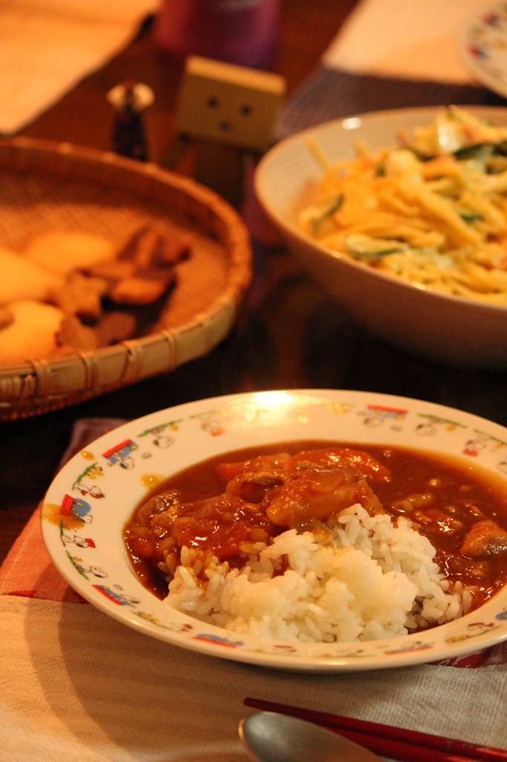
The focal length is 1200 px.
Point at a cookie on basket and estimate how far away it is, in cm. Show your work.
Pixel: (68, 250)
Opposite edges: (24, 251), (116, 249)
Size in the image = sqrt((116 - 24)^2 + (251 - 249)^2) = 92 px
Real size: about 6.0 cm
Distance from the camera = focal length * real size / size in the image = 1200 * 6.0 / 92 = 78.3 cm
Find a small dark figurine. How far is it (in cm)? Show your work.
Pixel: (130, 119)
Opposite edges: (130, 82), (130, 157)
Size in the image = 157 - 82 = 75 px
Real size: about 5.4 cm
Distance from the camera = focal length * real size / size in the image = 1200 * 5.4 / 75 = 86.4 cm
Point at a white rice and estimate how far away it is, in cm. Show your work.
Pixel: (323, 583)
Opposite edges: (168, 595), (458, 583)
Size in the image = sqrt((458 - 168)^2 + (595 - 583)^2) = 290 px
Real size: about 12.8 cm
Distance from the camera = focal length * real size / size in the image = 1200 * 12.8 / 290 = 53.0 cm
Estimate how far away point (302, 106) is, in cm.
98.4
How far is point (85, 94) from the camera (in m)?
1.08
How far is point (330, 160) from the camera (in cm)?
84.6
